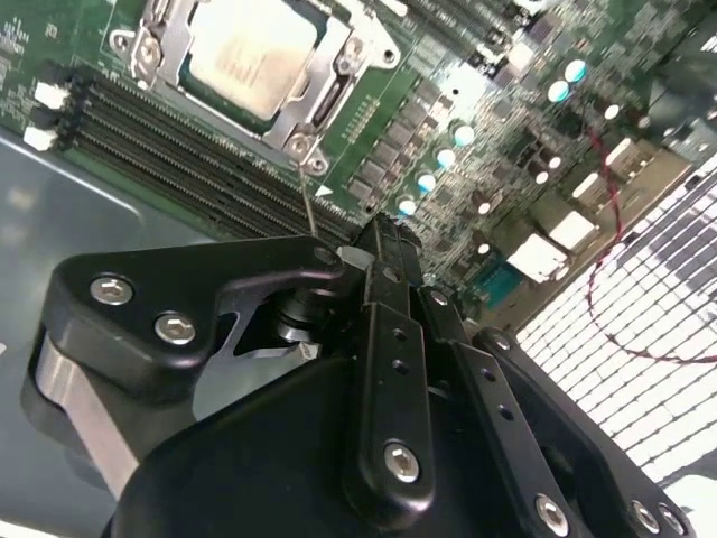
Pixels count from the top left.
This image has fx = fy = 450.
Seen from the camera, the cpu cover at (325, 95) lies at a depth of 19 centimetres.
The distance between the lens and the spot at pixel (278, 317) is 11 centimetres.
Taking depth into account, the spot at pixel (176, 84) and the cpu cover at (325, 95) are 6 centimetres apart.
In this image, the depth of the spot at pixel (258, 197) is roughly 21 centimetres.
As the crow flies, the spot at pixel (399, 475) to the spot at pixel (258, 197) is 17 centimetres.
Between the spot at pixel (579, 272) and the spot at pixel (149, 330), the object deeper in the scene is the spot at pixel (579, 272).
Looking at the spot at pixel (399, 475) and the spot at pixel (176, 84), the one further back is the spot at pixel (176, 84).
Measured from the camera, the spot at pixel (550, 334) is 19 centimetres away.
